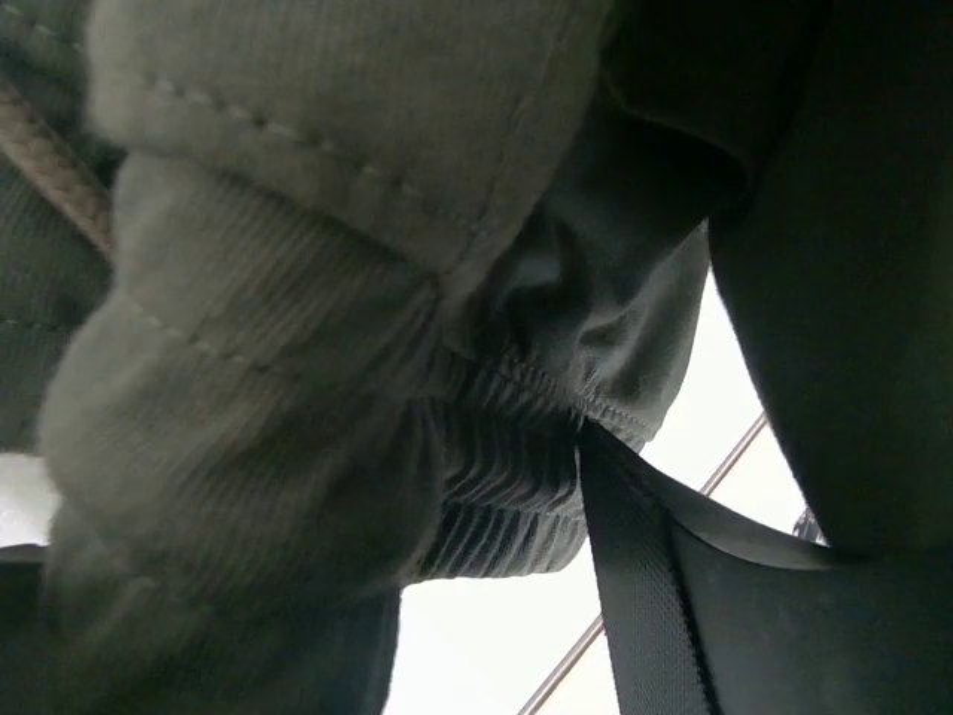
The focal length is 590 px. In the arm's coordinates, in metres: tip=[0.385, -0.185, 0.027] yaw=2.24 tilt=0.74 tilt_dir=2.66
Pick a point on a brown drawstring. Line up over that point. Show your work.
Brown drawstring: at (32, 145)
Spot straight below the gripper: (451, 423)
Error right in the image ≈ -0.063 m
Error up in the image ≈ 0.079 m
Image right, in the arm's axes = (cos(yaw), sin(yaw)) = (cos(2.24), sin(2.24)) = (-0.620, 0.784)
Image up, in the arm's axes = (-sin(yaw), cos(yaw)) = (-0.784, -0.620)
Move = error right × image right + error up × image up = -0.063 × (-0.620, 0.784) + 0.079 × (-0.784, -0.620) = (-0.023, -0.098) m
New position = tip + move = (0.385, -0.185) + (-0.023, -0.098) = (0.362, -0.283) m
Length of the move = √((-0.023)² + (-0.098)²) = 0.101 m
Lined up before the move (within 0.02 m)? 0.101 ≥ 0.02, so no
